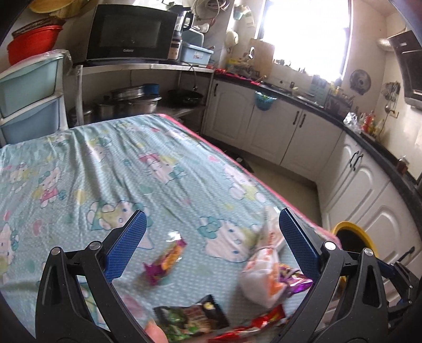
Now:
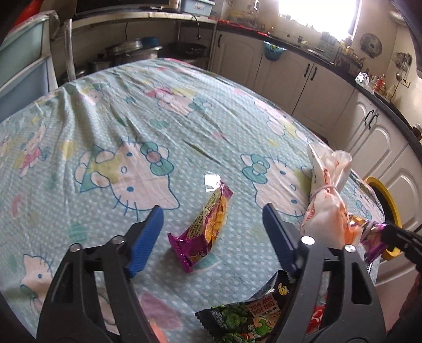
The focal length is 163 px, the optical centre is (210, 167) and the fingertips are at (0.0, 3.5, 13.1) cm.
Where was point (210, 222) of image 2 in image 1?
[167, 259]
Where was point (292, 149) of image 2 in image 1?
[247, 211]
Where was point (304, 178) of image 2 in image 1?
[251, 234]
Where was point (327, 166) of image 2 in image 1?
[275, 229]
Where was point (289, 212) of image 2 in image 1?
[229, 259]
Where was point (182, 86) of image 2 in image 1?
[167, 153]
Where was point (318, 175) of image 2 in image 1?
[265, 234]
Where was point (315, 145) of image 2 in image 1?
[271, 207]
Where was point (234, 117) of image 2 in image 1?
[202, 185]
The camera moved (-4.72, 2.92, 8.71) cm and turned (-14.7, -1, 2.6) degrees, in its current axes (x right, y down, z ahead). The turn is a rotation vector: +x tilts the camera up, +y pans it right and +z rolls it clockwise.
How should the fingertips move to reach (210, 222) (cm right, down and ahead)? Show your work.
Match in image 1: (167, 259)
Lens distortion: too large to triangulate
Depth ≈ 11.2 cm
Right of the camera = (x − centre x) × depth ÷ focal length = (210 − 210) × 11.2 ÷ 163 = 0.0 cm
Down from the camera = (y − centre y) × depth ÷ focal length = (222 − 167) × 11.2 ÷ 163 = 3.8 cm
From the fingertips = (right, down, depth) − fingertips = (0.0, 3.8, 11.2) − (0.0, 3.5, 13.1) = (0.0, 0.3, -1.9) cm
Between the fingers? yes
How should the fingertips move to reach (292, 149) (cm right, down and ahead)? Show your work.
Match in image 1: (247, 211)
Lens distortion: too large to triangulate
Depth ≈ 22.2 cm
Right of the camera ≈ 12.4 cm
Down from the camera ≈ -2.8 cm
From the fingertips = (right, down, depth) − fingertips = (12.4, -2.8, 22.2) − (0.0, 3.5, 13.1) = (12.4, -6.3, 9.1) cm
Between the fingers? no
